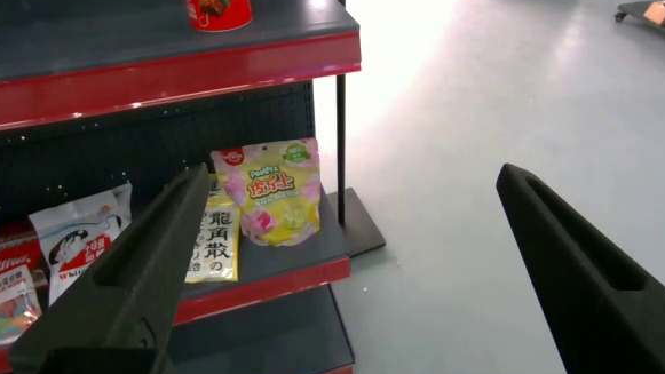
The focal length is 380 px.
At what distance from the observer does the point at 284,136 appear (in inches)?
33.54

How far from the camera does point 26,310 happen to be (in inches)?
23.38

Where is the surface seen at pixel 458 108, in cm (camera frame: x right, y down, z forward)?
(66.8, -42.2, 203.4)

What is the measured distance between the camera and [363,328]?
3.891ft

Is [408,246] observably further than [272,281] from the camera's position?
Yes

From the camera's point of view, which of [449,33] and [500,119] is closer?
[500,119]

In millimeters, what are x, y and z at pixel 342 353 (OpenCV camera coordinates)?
(26, 455, 1021)

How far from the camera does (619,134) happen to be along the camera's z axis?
1.908 m

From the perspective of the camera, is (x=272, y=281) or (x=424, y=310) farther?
(x=424, y=310)

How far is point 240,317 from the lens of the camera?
3.509 ft

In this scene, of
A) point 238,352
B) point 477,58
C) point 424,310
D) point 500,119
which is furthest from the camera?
point 477,58

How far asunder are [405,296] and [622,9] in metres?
2.865

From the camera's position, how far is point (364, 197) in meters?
1.574

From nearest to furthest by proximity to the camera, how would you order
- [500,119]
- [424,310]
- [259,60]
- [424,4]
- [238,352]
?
[259,60] < [238,352] < [424,310] < [500,119] < [424,4]

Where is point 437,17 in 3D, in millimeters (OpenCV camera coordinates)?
(785, -1272, 2849)

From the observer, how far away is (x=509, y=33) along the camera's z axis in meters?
2.679

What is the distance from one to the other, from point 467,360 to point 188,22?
1.148m

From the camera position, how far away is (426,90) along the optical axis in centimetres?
214.0

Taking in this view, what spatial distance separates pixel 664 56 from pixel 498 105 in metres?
1.328

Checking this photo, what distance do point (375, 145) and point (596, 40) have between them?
1937 mm

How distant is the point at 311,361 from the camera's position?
3.291 feet

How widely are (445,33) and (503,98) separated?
822 mm

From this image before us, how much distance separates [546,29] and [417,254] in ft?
7.539
